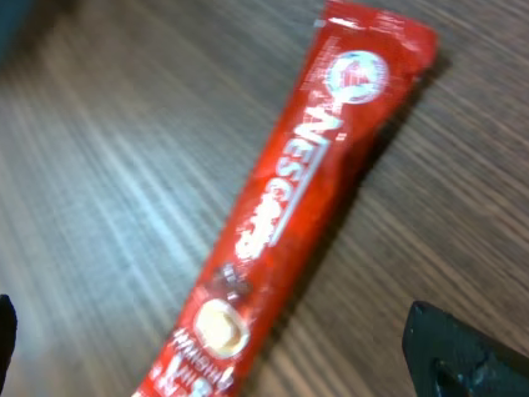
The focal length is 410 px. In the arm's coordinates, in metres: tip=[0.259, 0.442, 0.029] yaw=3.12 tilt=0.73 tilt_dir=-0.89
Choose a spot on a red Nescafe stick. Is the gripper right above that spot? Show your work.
Red Nescafe stick: pixel (372, 51)
Spot straight below the gripper: (257, 297)
Offset right in the image ~ 0.035 m
Offset up in the image ~ 0.068 m
Image right, in the arm's axes = (cos(yaw), sin(yaw)) = (cos(3.12), sin(3.12)) = (-1.000, 0.022)
Image up, in the arm's axes = (-sin(yaw), cos(yaw)) = (-0.022, -1.000)
Move = offset right * image right + offset up * image up = 0.035 * (-1.000, 0.022) + 0.068 * (-0.022, -1.000) = (-0.036, -0.067) m
Target = tip + move = (0.259, 0.442) + (-0.036, -0.067) = (0.223, 0.375) m
Length of the move = sqrt((-0.036)**2 + (-0.067)**2) = 0.076 m
Lined up (within 0.02 m)? 0.076 >= 0.02, so no
